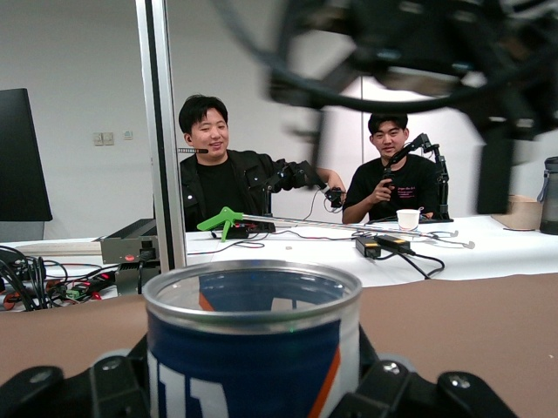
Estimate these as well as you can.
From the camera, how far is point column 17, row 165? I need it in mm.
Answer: 813 mm
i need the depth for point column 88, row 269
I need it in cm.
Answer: 87.6 cm
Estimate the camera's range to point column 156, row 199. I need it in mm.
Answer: 561 mm
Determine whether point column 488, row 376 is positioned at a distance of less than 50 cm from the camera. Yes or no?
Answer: yes
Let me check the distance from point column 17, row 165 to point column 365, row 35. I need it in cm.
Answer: 93.2 cm
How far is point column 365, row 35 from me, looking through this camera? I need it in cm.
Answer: 18.1 cm
